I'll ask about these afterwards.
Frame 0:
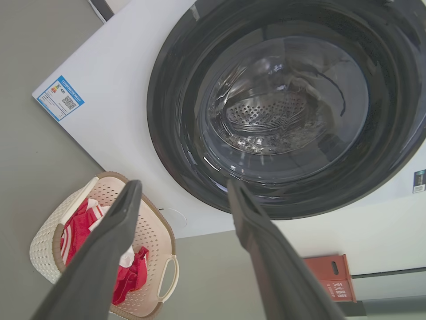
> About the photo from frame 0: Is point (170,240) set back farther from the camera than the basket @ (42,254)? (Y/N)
Y
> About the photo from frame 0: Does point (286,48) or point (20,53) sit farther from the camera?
point (20,53)
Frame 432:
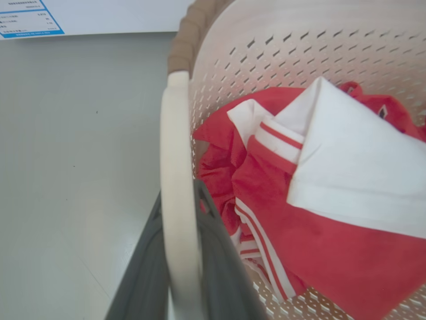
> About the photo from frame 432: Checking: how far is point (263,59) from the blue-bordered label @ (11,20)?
approximately 25.3 cm
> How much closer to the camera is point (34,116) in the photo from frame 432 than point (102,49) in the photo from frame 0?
18.1 cm
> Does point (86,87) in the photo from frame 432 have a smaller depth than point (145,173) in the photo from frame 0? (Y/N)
Y
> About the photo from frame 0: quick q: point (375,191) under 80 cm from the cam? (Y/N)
Y
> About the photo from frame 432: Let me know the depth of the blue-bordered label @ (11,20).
approximately 18.7 cm
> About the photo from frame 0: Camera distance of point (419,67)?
approximately 34.4 cm
